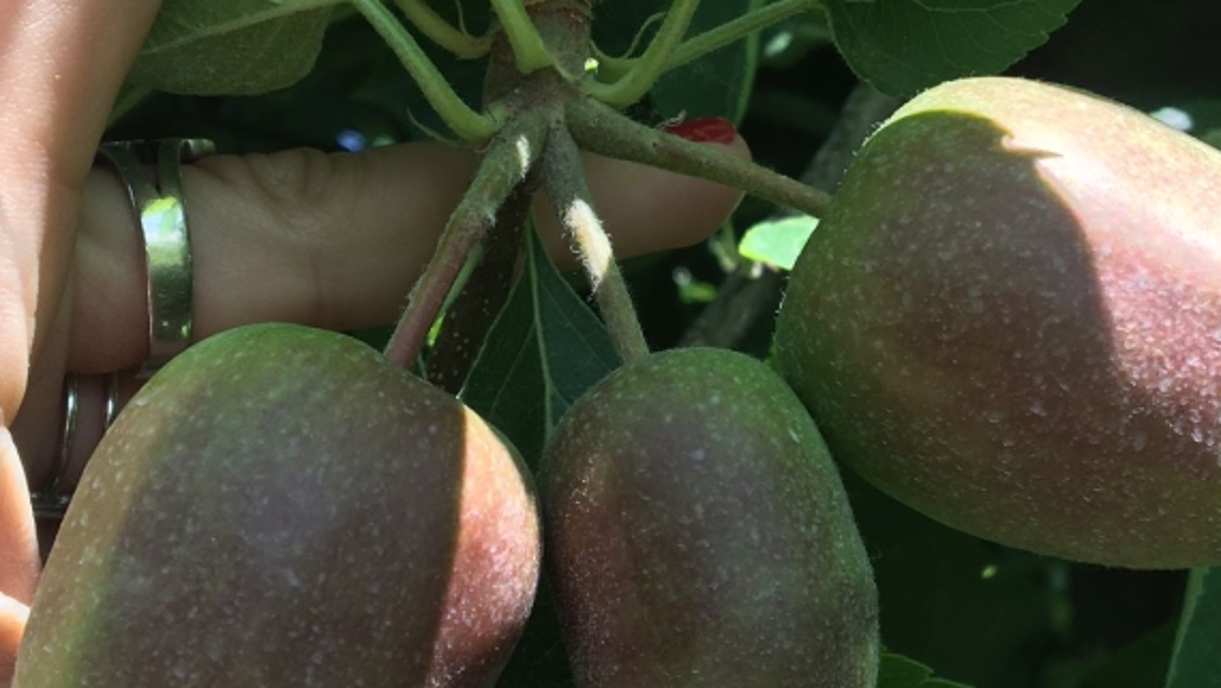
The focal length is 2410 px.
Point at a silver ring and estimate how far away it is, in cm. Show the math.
Pixel: (161, 236)
Endpoints: (155, 142), (170, 359)
Apparent size = sqrt((170 - 155)^2 + (359 - 142)^2) = 218 px
True size ≈ 2.1 cm
Depth = focal length * true size / apparent size = 2410 * 2.1 / 218 = 23.2 cm
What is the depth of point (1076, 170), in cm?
18.3
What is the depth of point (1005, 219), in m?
0.182
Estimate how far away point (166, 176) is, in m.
0.233
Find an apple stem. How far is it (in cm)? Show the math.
Pixel: (686, 157)
Endpoints: (564, 114), (832, 206)
Apparent size = sqrt((832 - 564)^2 + (206 - 114)^2) = 283 px
True size ≈ 2.4 cm
Depth = focal length * true size / apparent size = 2410 * 2.4 / 283 = 20.4 cm
